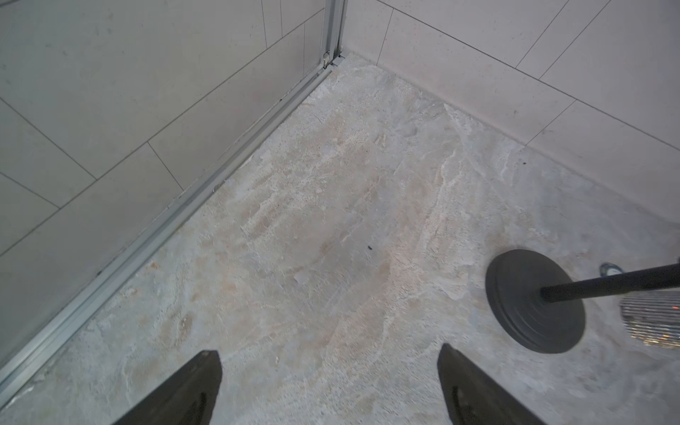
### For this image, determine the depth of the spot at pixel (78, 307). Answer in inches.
8.7 inches.

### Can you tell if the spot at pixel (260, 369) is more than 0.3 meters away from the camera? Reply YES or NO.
NO.

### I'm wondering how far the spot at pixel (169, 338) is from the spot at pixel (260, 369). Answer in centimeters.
8.9 centimeters.

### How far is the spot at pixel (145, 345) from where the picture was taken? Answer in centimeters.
21.5 centimeters.

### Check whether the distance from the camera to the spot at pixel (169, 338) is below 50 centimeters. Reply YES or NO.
YES.

